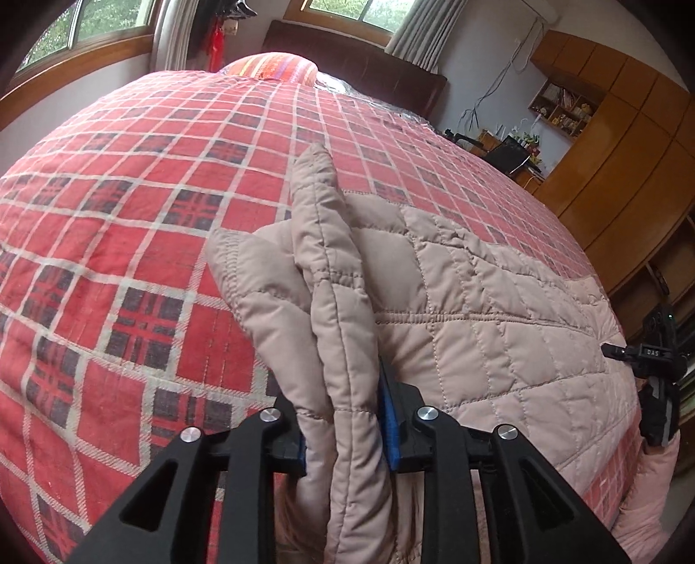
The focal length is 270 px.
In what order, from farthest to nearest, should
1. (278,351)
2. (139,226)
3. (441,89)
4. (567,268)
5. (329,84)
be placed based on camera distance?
(441,89) → (329,84) → (567,268) → (139,226) → (278,351)

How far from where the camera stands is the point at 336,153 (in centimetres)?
30.4

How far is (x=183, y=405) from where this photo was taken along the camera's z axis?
103 mm

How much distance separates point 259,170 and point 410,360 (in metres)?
0.214

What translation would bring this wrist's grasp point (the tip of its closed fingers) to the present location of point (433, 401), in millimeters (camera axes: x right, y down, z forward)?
(49, 25, 6)

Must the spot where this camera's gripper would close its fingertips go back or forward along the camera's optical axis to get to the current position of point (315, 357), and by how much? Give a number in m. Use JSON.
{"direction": "back", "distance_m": 0.032}

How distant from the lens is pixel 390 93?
2039 millimetres

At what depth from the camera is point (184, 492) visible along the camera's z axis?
4.2 cm

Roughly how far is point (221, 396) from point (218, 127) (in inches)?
12.06

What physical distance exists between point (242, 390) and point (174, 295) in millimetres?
69

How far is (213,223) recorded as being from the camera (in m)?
0.171

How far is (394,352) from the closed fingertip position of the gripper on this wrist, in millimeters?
30

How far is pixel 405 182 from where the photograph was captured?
321 millimetres

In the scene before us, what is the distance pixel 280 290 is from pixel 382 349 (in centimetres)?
6.6

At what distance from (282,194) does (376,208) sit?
85mm

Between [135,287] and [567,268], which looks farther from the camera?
[567,268]

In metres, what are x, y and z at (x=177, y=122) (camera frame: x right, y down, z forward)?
(-0.217, -0.220, 0.234)

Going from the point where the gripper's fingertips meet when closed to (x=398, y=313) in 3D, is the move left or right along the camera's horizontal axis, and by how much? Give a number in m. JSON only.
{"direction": "right", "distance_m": 0.031}

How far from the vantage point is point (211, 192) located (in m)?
0.188

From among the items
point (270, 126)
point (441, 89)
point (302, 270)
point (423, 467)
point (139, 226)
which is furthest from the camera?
point (441, 89)

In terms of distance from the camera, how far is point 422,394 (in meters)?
0.137

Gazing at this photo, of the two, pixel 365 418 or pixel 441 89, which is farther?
pixel 441 89

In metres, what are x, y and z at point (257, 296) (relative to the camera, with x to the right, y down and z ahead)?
(-0.037, 0.001, 0.106)

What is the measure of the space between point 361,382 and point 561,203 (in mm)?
2337

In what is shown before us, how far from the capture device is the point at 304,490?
7.4cm

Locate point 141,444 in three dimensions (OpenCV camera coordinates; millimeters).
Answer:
(-98, 72, 82)

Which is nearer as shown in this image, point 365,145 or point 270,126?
point 270,126
